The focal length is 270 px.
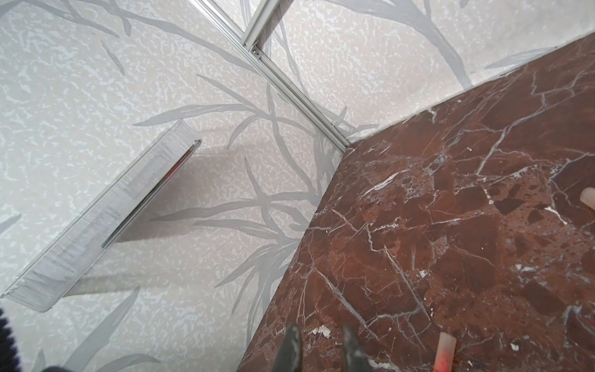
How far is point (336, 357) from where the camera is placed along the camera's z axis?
372 millimetres

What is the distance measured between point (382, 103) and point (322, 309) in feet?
1.589

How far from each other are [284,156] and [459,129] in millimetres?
455

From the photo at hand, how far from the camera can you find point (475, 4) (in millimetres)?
429

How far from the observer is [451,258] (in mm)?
323

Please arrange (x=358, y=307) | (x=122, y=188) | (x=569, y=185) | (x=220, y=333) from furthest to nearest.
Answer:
(x=220, y=333)
(x=122, y=188)
(x=358, y=307)
(x=569, y=185)

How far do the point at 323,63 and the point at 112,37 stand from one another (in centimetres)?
47.3

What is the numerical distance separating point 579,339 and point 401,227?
240 mm

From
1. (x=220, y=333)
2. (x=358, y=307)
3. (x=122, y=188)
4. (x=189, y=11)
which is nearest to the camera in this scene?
(x=358, y=307)

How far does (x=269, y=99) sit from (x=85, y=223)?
1.648 feet

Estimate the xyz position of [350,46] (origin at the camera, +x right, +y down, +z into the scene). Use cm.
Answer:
(12.4, -29.8, 60.6)

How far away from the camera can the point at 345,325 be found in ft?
1.305

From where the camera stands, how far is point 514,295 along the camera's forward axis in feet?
0.812

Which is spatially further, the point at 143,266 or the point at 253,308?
the point at 253,308

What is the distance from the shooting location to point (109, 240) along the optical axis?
0.468 metres

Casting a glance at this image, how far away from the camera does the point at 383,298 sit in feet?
1.222

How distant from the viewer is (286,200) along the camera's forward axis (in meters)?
0.755

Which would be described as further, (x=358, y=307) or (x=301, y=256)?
(x=301, y=256)

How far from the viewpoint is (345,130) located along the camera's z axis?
32.56 inches

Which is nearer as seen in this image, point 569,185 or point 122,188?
point 569,185

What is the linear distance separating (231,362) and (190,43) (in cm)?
72.2

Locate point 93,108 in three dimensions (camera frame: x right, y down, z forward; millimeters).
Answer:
(-412, -149, 581)

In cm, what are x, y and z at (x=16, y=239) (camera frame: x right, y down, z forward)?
(-48.3, 8.6, 50.4)
